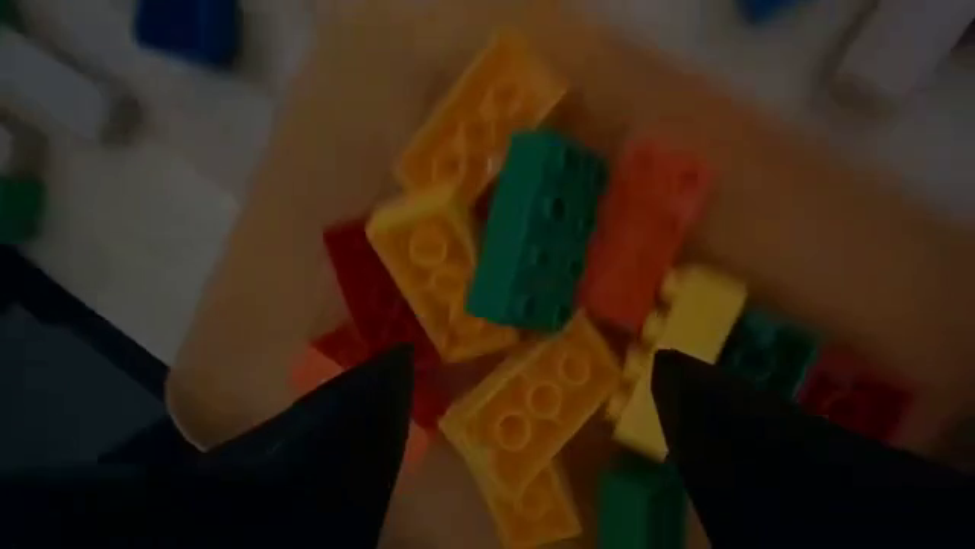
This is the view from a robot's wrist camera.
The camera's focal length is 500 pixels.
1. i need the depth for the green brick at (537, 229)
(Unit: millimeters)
156 mm
